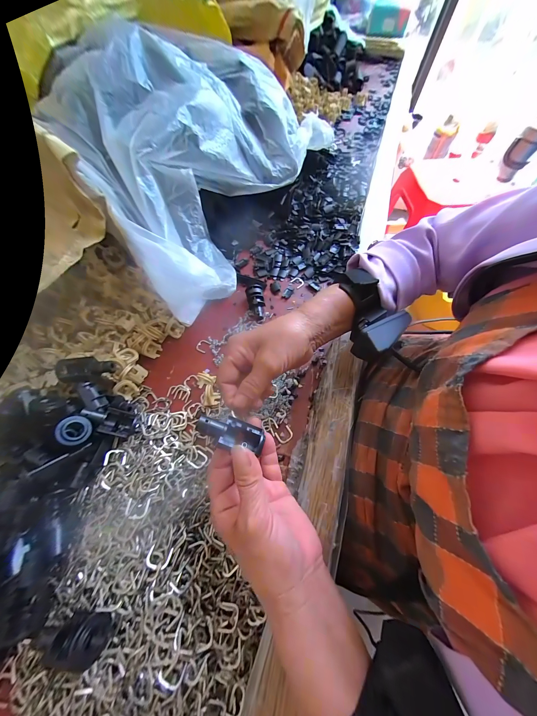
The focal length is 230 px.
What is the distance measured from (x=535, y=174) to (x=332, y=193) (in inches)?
73.92

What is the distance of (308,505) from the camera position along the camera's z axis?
236mm

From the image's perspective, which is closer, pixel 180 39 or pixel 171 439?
pixel 171 439

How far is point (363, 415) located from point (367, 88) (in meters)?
1.03

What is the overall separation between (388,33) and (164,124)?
49.74 inches

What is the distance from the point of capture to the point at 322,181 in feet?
1.62

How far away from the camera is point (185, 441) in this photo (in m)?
0.28

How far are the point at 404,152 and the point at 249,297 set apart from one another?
1.75 m

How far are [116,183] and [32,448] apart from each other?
0.31 meters

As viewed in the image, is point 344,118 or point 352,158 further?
point 344,118

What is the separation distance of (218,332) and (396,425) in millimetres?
254

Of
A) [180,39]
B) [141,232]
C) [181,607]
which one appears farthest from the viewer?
[180,39]

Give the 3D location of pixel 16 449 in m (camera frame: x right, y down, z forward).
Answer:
(-0.241, 0.088, 0.225)

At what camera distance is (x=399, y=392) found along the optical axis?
0.25 m

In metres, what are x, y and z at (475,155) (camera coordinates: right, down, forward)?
(1.216, -1.188, 1.381)

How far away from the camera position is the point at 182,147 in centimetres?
28.6

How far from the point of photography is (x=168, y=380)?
315 millimetres

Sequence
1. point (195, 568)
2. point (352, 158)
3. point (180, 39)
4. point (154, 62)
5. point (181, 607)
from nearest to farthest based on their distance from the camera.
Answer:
point (181, 607) → point (195, 568) → point (154, 62) → point (180, 39) → point (352, 158)

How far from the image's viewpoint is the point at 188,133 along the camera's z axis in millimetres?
279

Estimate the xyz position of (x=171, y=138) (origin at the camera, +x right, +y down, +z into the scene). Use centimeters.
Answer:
(-11.0, -24.9, 26.6)

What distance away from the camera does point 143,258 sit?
0.27 meters

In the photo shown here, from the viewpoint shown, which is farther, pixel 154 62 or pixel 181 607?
pixel 154 62

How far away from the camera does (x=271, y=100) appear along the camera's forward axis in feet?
1.22
